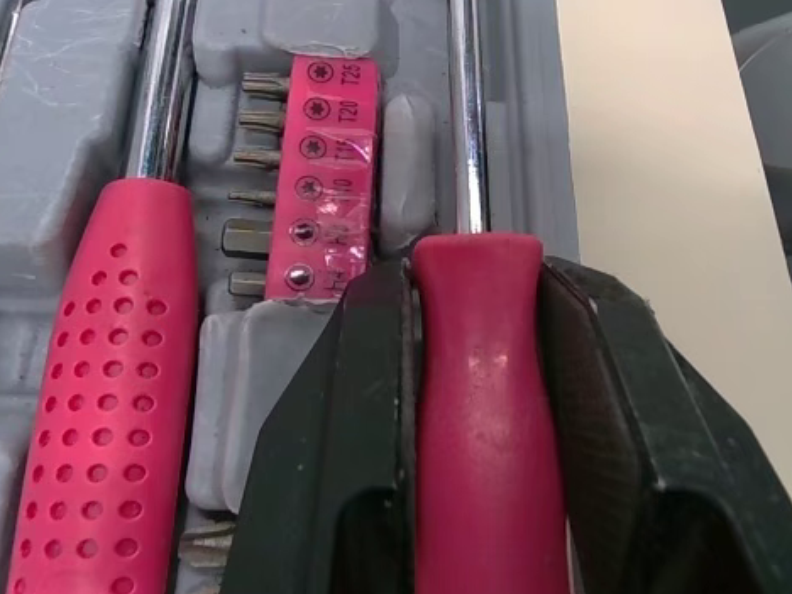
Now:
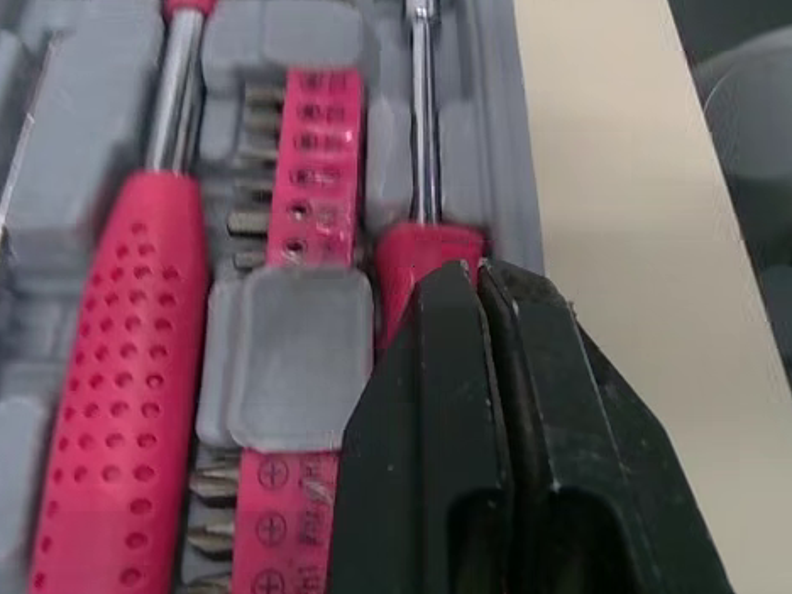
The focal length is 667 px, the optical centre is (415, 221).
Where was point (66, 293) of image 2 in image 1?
[36, 312]
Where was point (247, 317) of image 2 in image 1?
[245, 360]
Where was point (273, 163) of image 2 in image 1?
[275, 169]
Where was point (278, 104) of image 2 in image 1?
[281, 95]
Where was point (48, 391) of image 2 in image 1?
[15, 439]
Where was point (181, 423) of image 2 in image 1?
[169, 483]
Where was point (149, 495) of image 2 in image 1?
[131, 570]
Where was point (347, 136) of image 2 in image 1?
[361, 140]
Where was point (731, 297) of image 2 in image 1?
[771, 327]
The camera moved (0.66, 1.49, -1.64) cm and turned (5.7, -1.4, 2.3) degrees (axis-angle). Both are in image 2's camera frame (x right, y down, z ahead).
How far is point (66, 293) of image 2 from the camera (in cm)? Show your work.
Same point in image 1: (36, 312)
Lens distortion: small
With the camera's turn undone = (36, 312) rotated by (-5.7, 1.4, -2.3) degrees = (55, 394)
Disparity in y = 394 - 293 = 101 px
Pixels from centre = 394 - 221 = 173 px
Depth = (focal length × move down - pixels from centre × move ahead) / disparity = (667 × 1.49 - 173 × (-1.64)) / 101 = (993.83 - (-283.72)) / 101 = 1277.55 / 101 = 12.6 cm
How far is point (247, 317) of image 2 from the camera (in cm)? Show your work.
Same point in image 1: (245, 360)
Lens distortion: small
With the camera's turn undone = (245, 360) rotated by (-5.7, 1.4, -2.3) degrees = (265, 436)
Disparity in y = 436 - 317 = 119 px
Pixels from centre = 436 - 221 = 215 px
Depth = (focal length × move down - pixels from centre × move ahead) / disparity = (667 × 1.49 - 215 × (-1.64)) / 119 = (993.83 - (-352.6)) / 119 = 1346.43 / 119 = 11.3 cm
